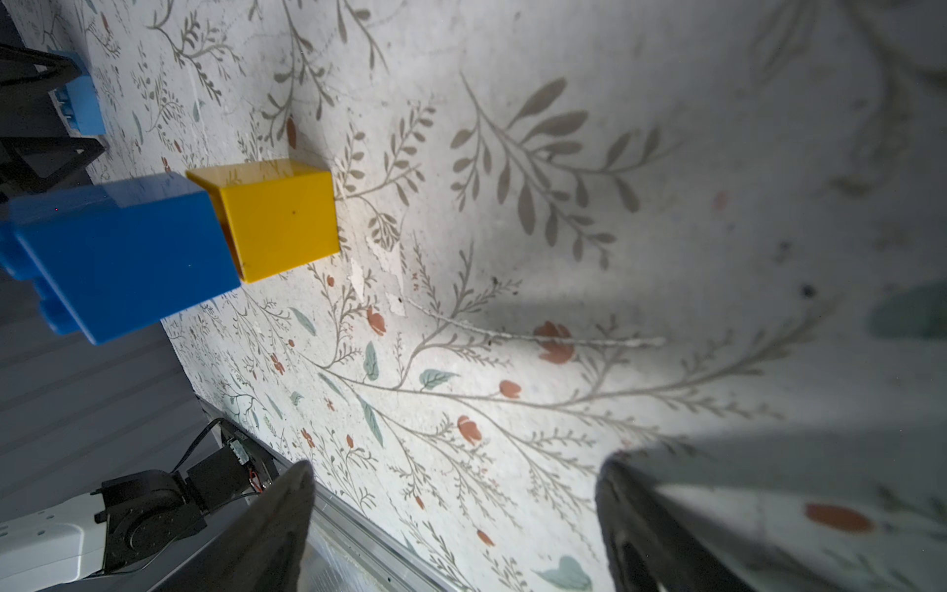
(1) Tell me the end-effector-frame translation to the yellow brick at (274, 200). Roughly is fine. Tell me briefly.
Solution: The move is 7 centimetres to the left, 6 centimetres up and 5 centimetres forward.
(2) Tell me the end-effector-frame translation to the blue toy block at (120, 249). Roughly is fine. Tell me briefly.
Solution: The move is 9 centimetres to the left, 6 centimetres up and 2 centimetres forward.
